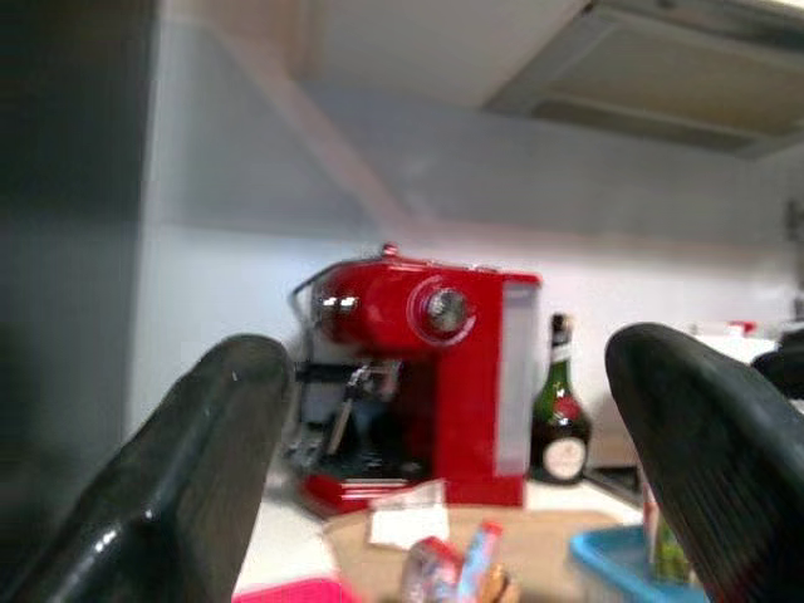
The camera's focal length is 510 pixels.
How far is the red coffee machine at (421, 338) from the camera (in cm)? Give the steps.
Actual size ≈ 23.2 cm
Edge pixels: (418, 480), (423, 261)
Size in the image = sqrt((423 - 418)^2 + (480 - 261)^2) = 219 px
Distance = focal length * actual size / size in the image = 510 * 23.2 / 219 = 54.0 cm
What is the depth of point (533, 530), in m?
0.51
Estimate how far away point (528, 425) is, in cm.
57.5
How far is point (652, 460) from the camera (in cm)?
8.3
